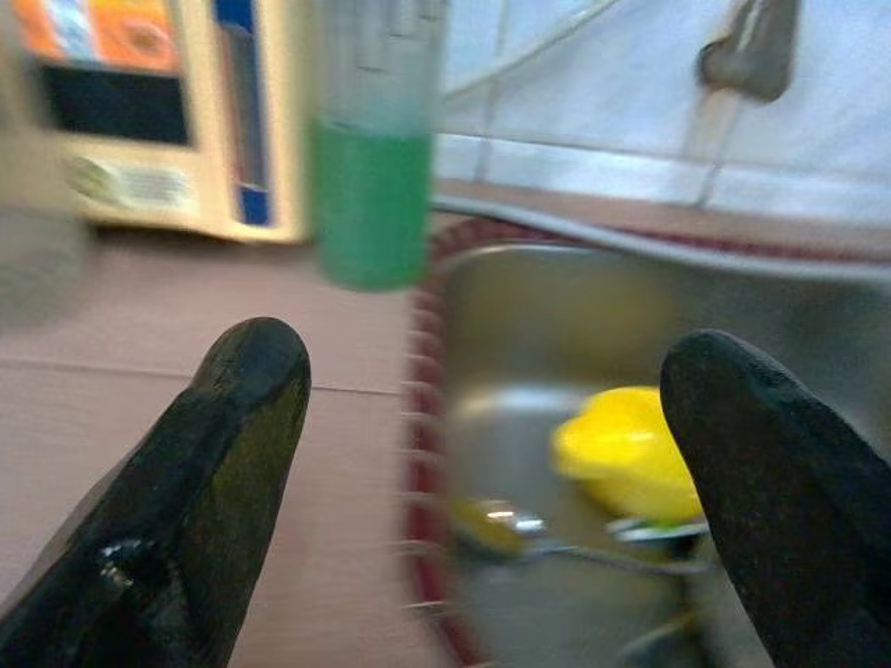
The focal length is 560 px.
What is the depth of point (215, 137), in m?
0.253
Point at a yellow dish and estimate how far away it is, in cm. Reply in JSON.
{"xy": [628, 452], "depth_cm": 36.7}
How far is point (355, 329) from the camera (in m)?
0.270
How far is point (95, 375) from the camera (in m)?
0.219
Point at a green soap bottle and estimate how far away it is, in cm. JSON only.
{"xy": [372, 152], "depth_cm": 25.4}
